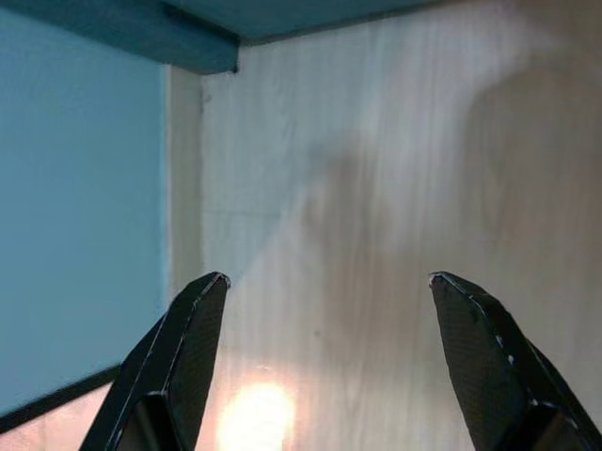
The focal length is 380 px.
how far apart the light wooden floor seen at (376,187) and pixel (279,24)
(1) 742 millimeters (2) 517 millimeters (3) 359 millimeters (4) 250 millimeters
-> 4
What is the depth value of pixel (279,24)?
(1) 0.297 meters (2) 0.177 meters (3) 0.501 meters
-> 3
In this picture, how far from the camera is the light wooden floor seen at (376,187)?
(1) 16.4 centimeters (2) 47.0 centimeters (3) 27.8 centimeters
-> 2
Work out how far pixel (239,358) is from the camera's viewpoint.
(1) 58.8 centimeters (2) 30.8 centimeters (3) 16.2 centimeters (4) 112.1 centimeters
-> 1
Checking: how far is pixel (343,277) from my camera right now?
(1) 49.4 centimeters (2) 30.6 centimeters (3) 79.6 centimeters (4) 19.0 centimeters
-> 1
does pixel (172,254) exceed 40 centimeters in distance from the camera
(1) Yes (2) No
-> 1
